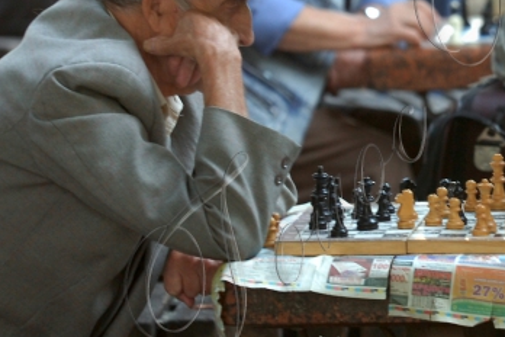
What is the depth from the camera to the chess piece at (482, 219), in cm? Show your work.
Edge pixels: (481, 202), (481, 236)
Physical span across the line of sight ≈ 6.6 cm
Apparent span = 236 − 202 = 34 px
Focal length ≈ 2580 px
Depth = focal length × physical span / apparent span = 2580 × 6.6 / 34 = 500.8 cm
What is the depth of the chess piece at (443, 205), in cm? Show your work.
Edge pixels: (441, 185), (446, 219)
Physical span across the line of sight ≈ 6.9 cm
Apparent span = √((446 − 441)² + (219 − 185)²) = 34 px
Depth = focal length × physical span / apparent span = 2580 × 6.9 / 34 = 523.6 cm
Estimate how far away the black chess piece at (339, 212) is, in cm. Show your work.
Edge pixels: (336, 178), (332, 238)
Physical span across the line of sight ≈ 11.7 cm
Apparent span = √((336 − 332)² + (238 − 178)²) = 60 px
Depth = focal length × physical span / apparent span = 2580 × 11.7 / 60 = 503.1 cm
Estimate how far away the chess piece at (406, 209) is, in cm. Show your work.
Edge pixels: (406, 188), (407, 229)
Physical span across the line of sight ≈ 8.2 cm
Apparent span = √((407 − 406)² + (229 − 188)²) = 41 px
Depth = focal length × physical span / apparent span = 2580 × 8.2 / 41 = 516.0 cm
